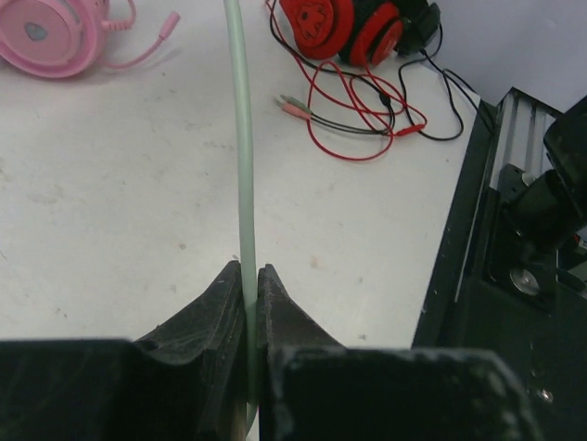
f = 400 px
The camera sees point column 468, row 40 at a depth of 25.0 in.
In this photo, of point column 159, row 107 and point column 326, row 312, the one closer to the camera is point column 326, row 312.
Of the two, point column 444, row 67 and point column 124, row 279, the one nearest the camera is point column 124, row 279.
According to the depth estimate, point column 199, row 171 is 14.2 in from the camera.
